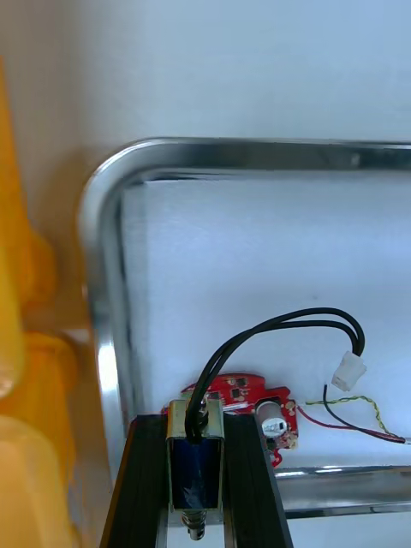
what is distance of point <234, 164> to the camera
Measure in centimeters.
13.7 cm.
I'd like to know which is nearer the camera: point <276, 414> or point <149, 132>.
Point <149, 132>.
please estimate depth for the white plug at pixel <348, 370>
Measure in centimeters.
22.0 cm.
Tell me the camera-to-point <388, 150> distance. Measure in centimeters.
13.7 cm.
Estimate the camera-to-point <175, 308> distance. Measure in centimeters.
19.3 cm.
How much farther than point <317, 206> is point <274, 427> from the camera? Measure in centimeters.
3.2 cm.
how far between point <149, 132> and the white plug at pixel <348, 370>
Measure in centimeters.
19.0 cm.
